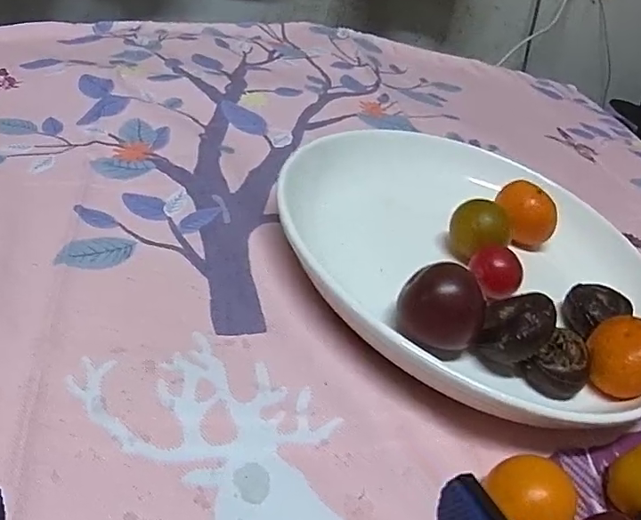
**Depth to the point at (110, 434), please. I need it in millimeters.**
From the viewpoint of this photo, the point at (110, 434) is 187 mm away.

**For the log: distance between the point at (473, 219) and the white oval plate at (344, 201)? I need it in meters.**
Measured point to point, the point at (473, 219) and the white oval plate at (344, 201) are 0.081 m apart.

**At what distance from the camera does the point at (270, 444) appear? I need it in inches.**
Seen from the camera, the point at (270, 444) lies at a depth of 7.9 in.

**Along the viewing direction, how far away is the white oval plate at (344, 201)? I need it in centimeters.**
Seen from the camera, the white oval plate at (344, 201) lies at a depth of 34.0 cm.

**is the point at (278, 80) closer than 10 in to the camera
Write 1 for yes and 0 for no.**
0

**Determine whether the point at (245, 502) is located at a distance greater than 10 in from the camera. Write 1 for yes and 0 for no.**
0

